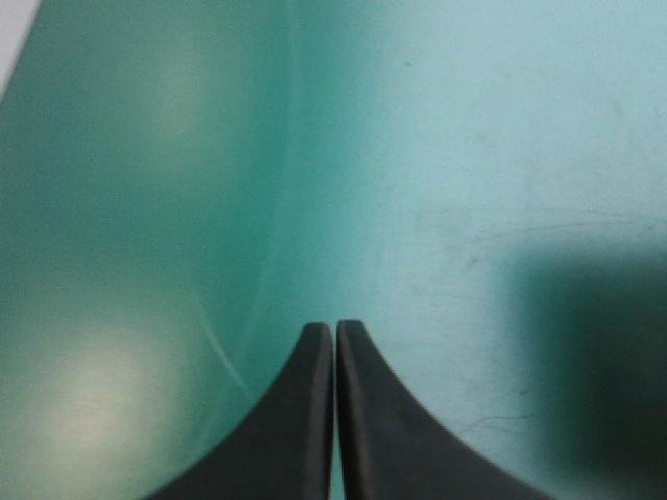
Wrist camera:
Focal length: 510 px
<question>Camera distance of pixel (232, 285)?</question>
<answer>Around 0.305 metres.</answer>
<question>distance from camera to pixel (644, 351)?</question>
<answer>Depth: 0.300 metres.</answer>
<question>Any idea how far pixel (115, 215) is from pixel (434, 247)?</question>
<answer>It comes to 0.194 metres.</answer>
<question>If you measured from the camera, how much farther would pixel (491, 88) be than pixel (118, 434)?</question>
<answer>Pixel (491, 88) sits 0.057 metres further back.</answer>
<question>Is pixel (115, 215) in excess of 0.2 metres from the lens? Write 1 for yes and 0 for no.</question>
<answer>1</answer>
<question>From where this photo was taken, how far away is pixel (434, 247)?</question>
<answer>About 0.313 metres.</answer>
<question>Depth to pixel (273, 30), please.</question>
<answer>Roughly 0.349 metres from the viewpoint.</answer>
